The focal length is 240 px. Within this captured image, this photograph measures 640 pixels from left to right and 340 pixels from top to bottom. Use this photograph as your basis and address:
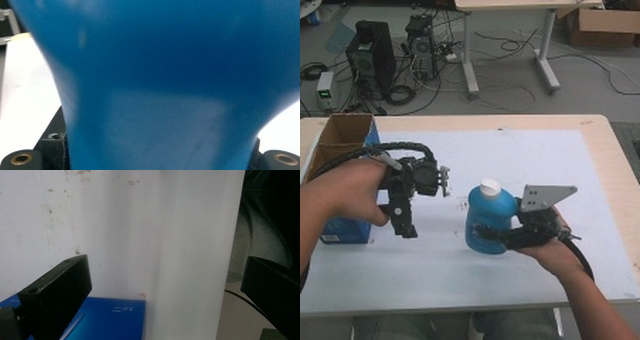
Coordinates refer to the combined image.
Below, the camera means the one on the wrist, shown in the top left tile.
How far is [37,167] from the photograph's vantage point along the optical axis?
6.4 cm

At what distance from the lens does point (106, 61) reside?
44 mm

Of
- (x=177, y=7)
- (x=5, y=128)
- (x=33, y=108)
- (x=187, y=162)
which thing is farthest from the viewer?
(x=33, y=108)

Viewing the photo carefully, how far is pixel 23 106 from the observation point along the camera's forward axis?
0.306 meters

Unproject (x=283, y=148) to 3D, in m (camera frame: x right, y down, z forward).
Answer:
(0.140, 0.068, 0.271)

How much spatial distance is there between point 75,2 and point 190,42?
20 millimetres

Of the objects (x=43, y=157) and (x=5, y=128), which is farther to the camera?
(x=5, y=128)

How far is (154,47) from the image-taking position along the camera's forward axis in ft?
0.138

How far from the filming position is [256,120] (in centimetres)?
5.7

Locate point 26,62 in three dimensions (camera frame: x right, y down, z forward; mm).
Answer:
(-221, -41, 408)

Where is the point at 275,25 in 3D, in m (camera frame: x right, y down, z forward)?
(0.020, -0.009, 0.042)

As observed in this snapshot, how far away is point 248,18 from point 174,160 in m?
0.035

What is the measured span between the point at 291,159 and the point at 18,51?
18.88 inches

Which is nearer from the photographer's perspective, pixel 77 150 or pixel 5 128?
pixel 77 150

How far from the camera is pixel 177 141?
55 millimetres

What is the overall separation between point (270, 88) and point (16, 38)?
1.787ft

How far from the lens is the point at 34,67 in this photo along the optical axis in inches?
15.42

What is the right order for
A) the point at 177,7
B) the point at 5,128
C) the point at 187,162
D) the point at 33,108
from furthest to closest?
the point at 33,108 → the point at 5,128 → the point at 187,162 → the point at 177,7

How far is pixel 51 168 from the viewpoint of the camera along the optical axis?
7.4 cm

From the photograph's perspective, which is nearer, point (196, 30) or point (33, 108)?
point (196, 30)

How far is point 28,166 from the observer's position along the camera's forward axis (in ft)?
0.212

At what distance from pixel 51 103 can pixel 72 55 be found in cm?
29.7
